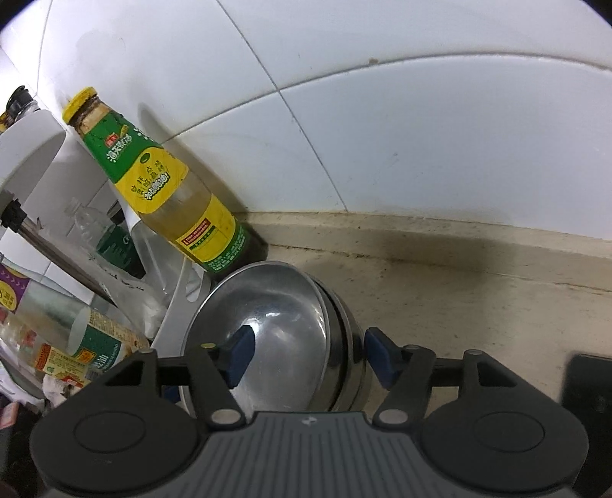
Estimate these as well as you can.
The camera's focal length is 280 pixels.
How far from pixel (212, 325) is pixel (91, 166) (meters)? Tell me briefly.
Approximately 0.464 m.
How much farther from the camera is pixel (88, 211) than pixel (483, 287) (meters)? Tell me briefly.
Roughly 0.155 m farther from the camera.
Based on this photo, what's the distance between pixel (483, 278) and pixel (536, 186) (meters)? Answer in a sentence.
It's about 0.092 m.
